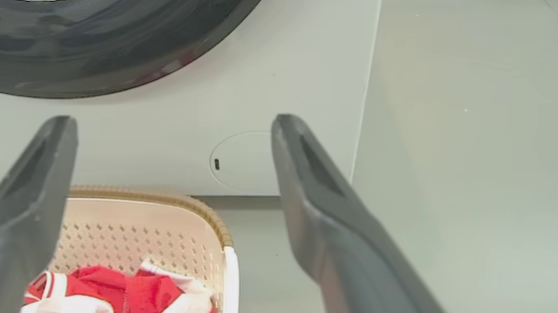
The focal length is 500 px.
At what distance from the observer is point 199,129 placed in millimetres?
522

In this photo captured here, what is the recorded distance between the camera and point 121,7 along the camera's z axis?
15.73 inches

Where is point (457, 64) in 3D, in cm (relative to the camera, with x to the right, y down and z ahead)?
(29.6, -15.7, 86.8)

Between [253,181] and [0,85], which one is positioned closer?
[0,85]

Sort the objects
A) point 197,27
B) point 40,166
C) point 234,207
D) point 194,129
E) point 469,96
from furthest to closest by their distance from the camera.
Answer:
point 469,96 > point 234,207 > point 194,129 > point 197,27 > point 40,166

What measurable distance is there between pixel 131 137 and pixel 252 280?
209mm

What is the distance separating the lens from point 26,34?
0.409 m

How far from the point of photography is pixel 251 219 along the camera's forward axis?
0.622 m

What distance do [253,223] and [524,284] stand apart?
0.971 feet

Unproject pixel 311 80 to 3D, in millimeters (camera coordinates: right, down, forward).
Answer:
(32, -75, 484)

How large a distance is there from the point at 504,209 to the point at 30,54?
568 mm

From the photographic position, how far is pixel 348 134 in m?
0.537

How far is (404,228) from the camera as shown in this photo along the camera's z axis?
0.619 meters

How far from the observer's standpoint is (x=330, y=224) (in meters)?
0.082

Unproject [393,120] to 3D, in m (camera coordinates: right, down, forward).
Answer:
(0.169, -0.055, 0.767)

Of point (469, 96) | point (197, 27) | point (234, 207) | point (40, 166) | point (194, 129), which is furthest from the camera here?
point (469, 96)

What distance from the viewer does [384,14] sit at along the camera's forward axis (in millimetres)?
1002

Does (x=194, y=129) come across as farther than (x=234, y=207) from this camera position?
No

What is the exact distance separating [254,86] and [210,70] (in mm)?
48

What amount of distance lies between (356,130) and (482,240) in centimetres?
20.8

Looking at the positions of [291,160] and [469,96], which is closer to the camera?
[291,160]

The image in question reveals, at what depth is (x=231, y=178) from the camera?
1.900 feet

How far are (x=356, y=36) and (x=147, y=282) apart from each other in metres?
0.314
